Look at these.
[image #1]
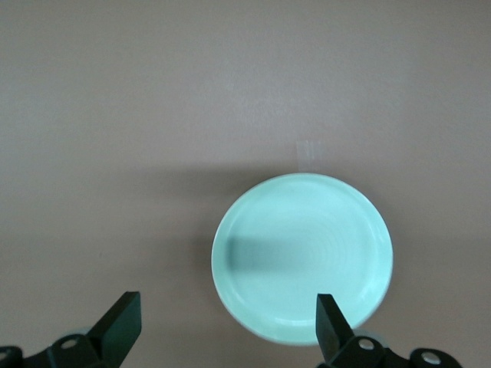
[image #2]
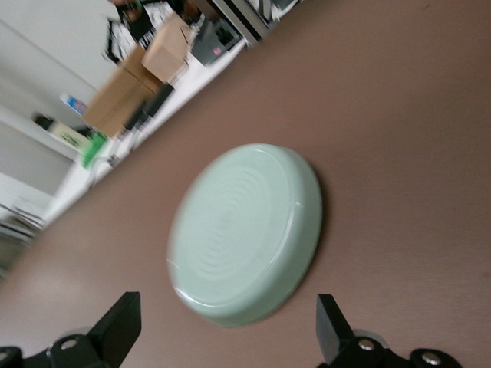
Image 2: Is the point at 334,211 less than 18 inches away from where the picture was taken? Yep.
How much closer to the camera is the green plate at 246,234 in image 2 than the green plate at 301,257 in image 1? 2.5 inches.
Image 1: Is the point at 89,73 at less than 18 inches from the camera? Yep.
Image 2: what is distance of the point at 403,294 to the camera About 7.0 inches.
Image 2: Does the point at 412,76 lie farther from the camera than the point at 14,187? Nope.
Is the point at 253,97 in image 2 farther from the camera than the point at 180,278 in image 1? Yep.
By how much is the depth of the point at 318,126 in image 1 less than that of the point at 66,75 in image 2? 86.2 inches.
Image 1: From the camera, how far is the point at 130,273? About 12.9 inches.
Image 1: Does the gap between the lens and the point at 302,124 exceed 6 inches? Yep.
